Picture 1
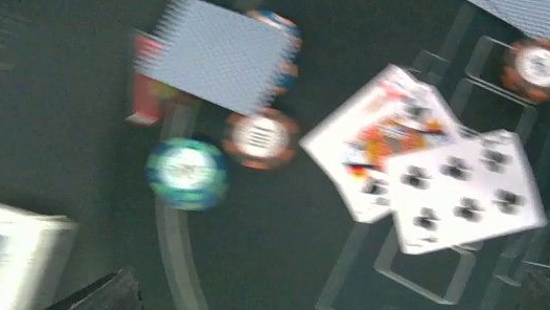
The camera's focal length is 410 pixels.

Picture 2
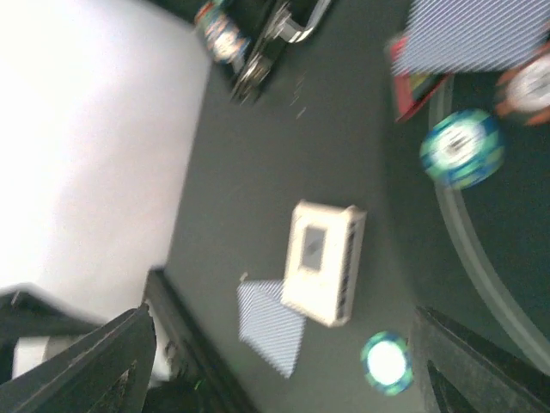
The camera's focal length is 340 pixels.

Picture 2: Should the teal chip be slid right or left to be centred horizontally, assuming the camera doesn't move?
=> left
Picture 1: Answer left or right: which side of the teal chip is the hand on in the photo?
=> right
